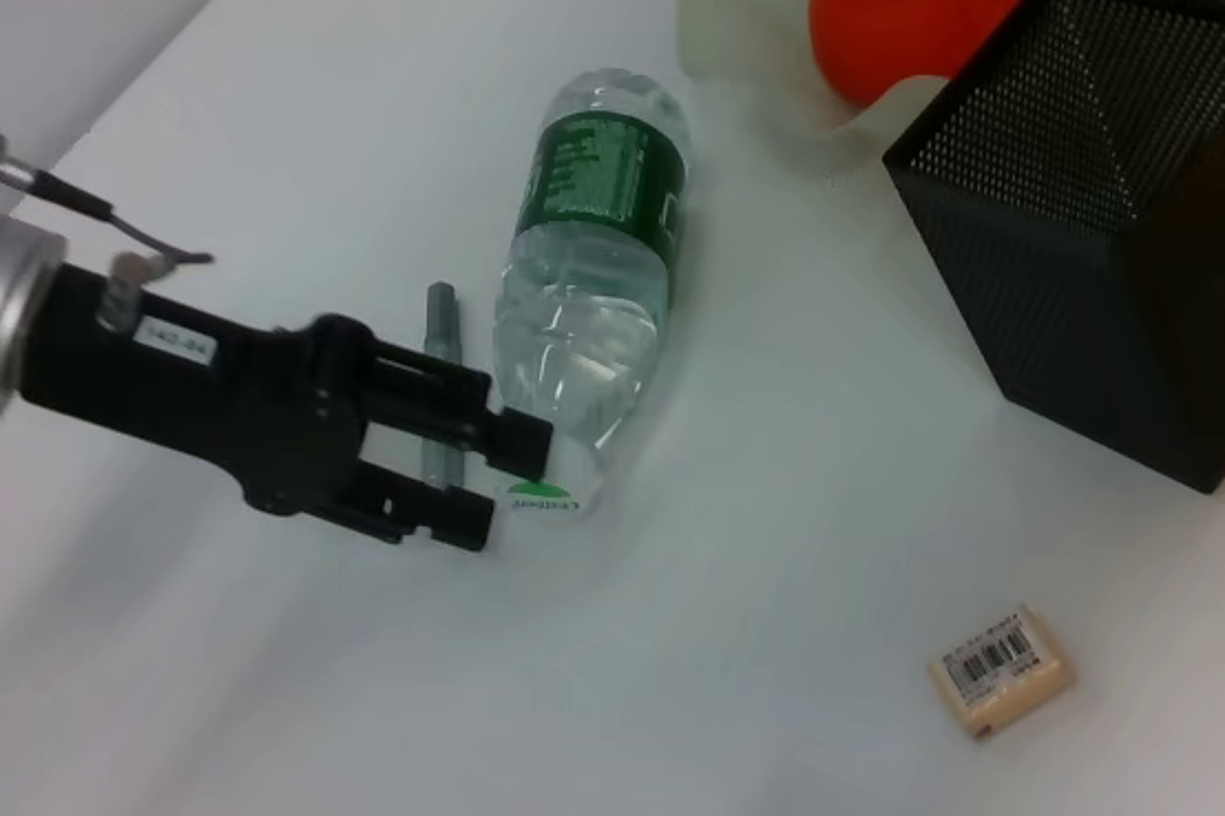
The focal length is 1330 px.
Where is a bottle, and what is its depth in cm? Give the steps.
Pixel: (584, 297)
Edge pixels: (505, 276), (667, 310)
Span in pixels = sqrt((667 - 505)^2 + (310 - 276)^2) = 166 px
Actual span: about 5.9 cm
Distance from the camera = focal length * actual span / span in pixels = 1330 * 5.9 / 166 = 47.3 cm
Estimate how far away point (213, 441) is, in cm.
39.9
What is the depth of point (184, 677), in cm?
51.7
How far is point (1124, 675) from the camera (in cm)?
34.9
